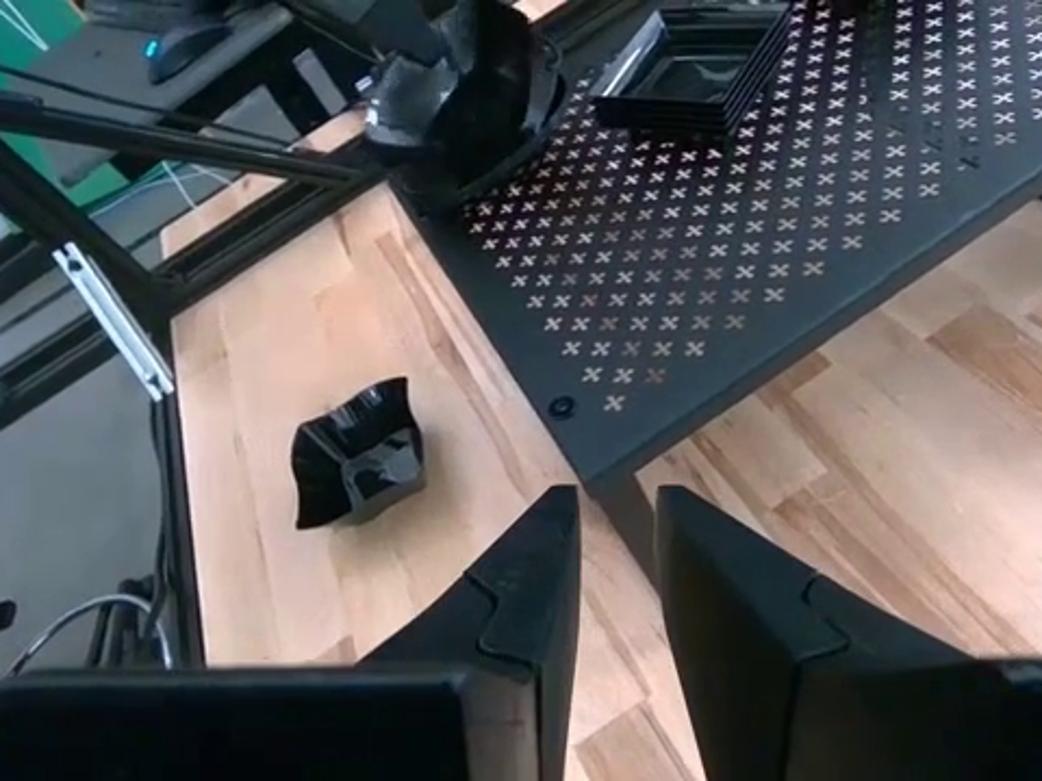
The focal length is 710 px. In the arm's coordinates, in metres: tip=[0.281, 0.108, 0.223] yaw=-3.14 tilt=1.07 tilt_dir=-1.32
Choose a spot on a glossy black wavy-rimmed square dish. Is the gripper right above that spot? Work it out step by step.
Glossy black wavy-rimmed square dish: pixel (359, 445)
Spot straight below the gripper: (830, 771)
Gap right in the image ≈ -0.238 m
Gap up in the image ≈ 0.193 m
Image right, in the arm's axes = (cos(yaw), sin(yaw)) = (cos(-3.14), sin(-3.14)) = (-1.000, -0.002)
Image up, in the arm's axes = (-sin(yaw), cos(yaw)) = (0.002, -1.000)
Move = gap right · image right + gap up · image up = -0.238 · (-1.000, -0.002) + 0.193 · (0.002, -1.000) = (0.238, -0.193) m
Target = tip + move = (0.281, 0.108) + (0.238, -0.193) = (0.519, -0.085) m
Length of the move = √(0.238² + (-0.193)²) = 0.306 m
Lined up (within 0.02 m)? 0.306 ≥ 0.02, so no
